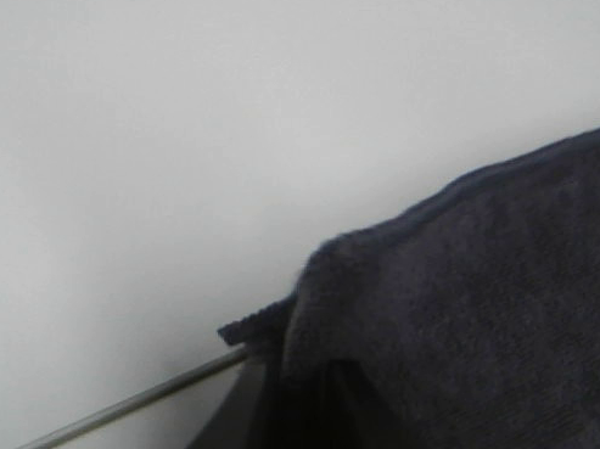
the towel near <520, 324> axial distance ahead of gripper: 62 mm.
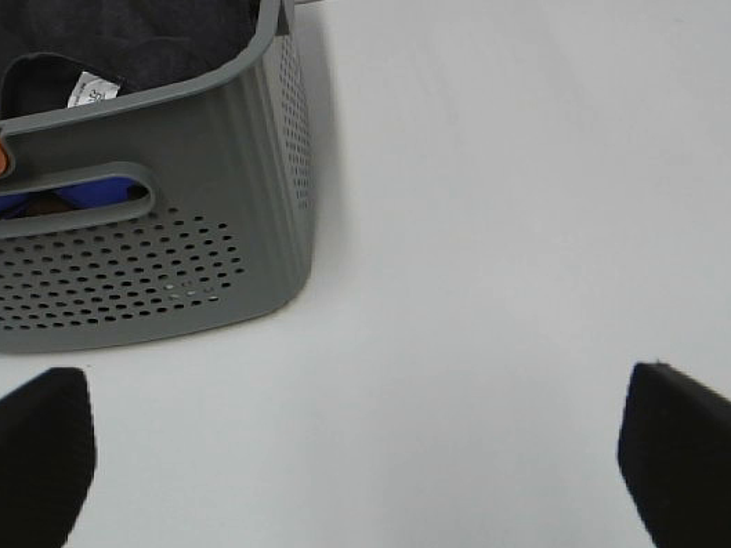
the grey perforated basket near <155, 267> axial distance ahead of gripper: 248 mm.
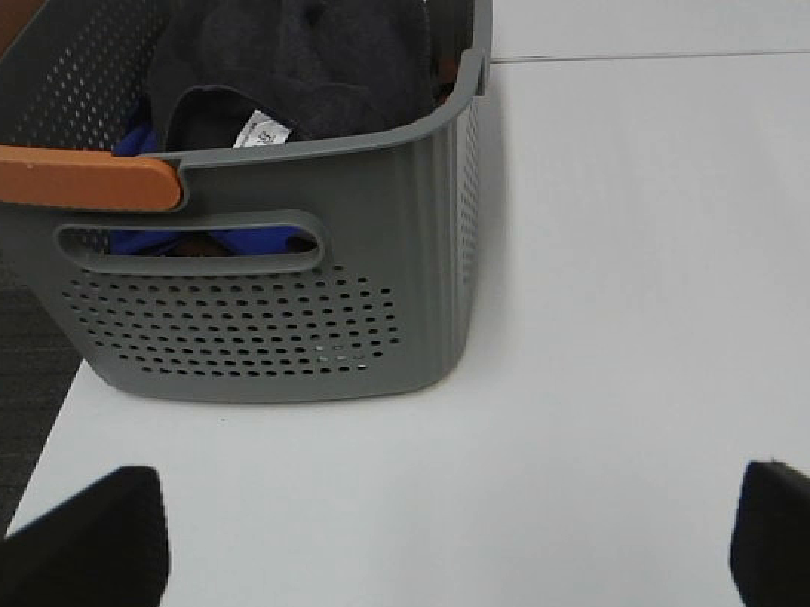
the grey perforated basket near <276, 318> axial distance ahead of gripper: 251 mm.
